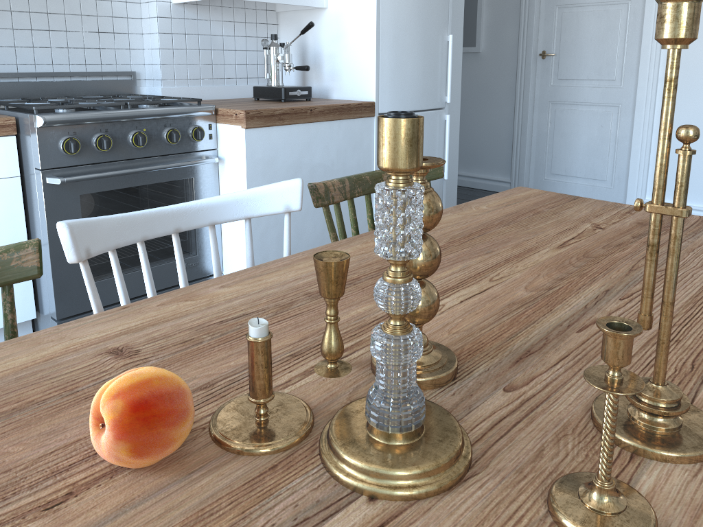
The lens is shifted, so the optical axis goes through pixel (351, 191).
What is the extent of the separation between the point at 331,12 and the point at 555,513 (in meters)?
2.82

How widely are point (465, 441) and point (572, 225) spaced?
0.87 m

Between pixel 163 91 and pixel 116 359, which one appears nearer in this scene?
pixel 116 359

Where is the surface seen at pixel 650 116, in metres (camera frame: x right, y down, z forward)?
(2.06, -0.52, 4.16)

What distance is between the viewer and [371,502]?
0.49 metres

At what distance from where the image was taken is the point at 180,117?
2368mm

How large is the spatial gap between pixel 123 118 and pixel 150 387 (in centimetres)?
183

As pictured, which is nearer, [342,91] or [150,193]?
[150,193]

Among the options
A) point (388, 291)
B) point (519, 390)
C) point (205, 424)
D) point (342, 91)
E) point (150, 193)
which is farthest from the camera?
point (342, 91)

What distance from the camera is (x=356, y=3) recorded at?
2908 mm

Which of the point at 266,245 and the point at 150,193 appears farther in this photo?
the point at 266,245

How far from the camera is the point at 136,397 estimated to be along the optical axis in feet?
1.67

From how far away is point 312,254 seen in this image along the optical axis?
110 cm

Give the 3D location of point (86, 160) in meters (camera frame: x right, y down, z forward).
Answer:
(-0.93, -0.11, 2.12)

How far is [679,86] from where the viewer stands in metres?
4.04

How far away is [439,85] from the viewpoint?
3.26 meters

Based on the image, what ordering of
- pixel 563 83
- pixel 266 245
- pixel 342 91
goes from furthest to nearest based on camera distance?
pixel 563 83
pixel 342 91
pixel 266 245

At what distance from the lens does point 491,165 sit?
16.7 ft

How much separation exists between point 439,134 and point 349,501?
2947 millimetres

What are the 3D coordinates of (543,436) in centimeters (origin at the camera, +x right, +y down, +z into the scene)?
(18, 23, 57)

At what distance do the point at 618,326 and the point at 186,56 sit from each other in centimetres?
276

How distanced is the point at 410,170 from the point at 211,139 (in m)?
2.10

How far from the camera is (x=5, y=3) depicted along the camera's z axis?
96.3 inches
